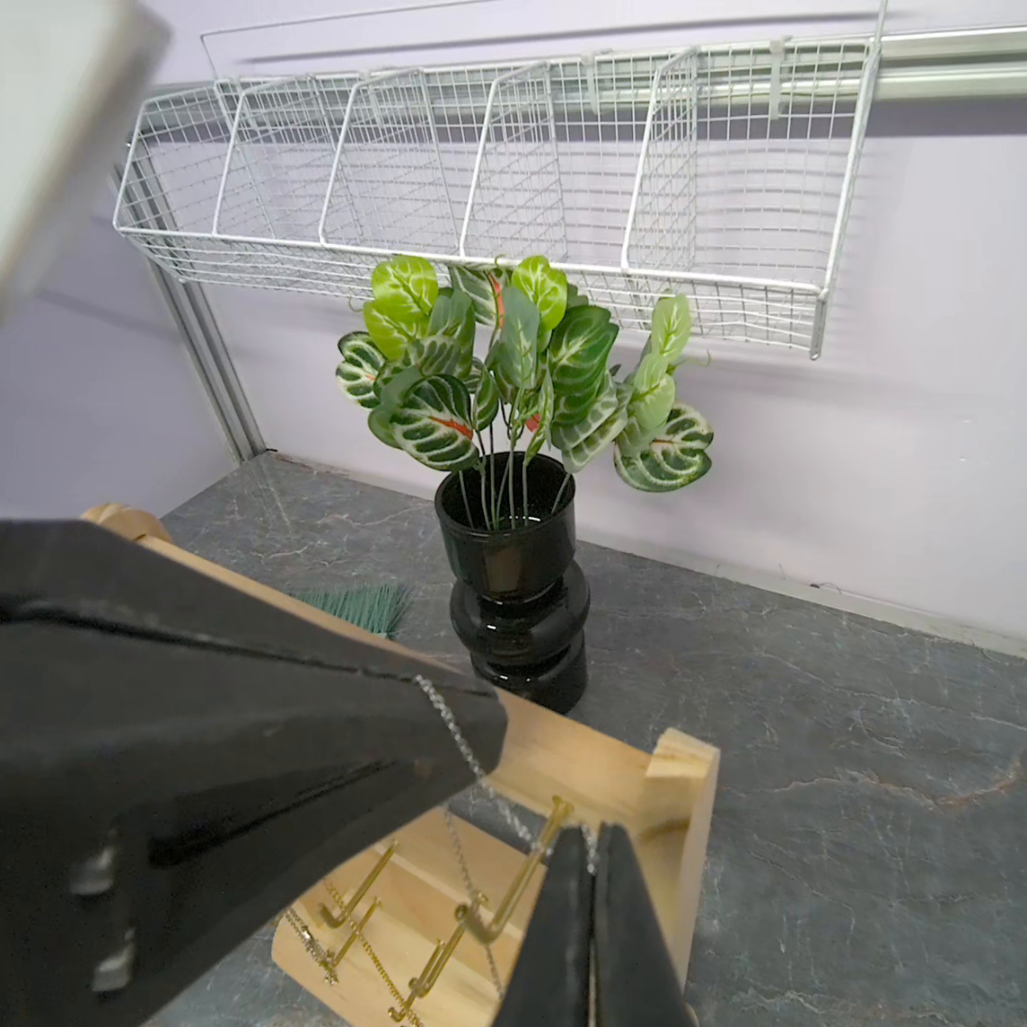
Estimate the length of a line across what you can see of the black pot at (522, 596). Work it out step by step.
True span ≈ 9.9 cm
Edges: (451, 593), (583, 575)
Span in the image = sqrt((583 - 451)^2 + (593 - 575)^2) = 133 px
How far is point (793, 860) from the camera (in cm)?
38.8
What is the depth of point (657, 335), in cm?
35.4
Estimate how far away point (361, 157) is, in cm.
53.4
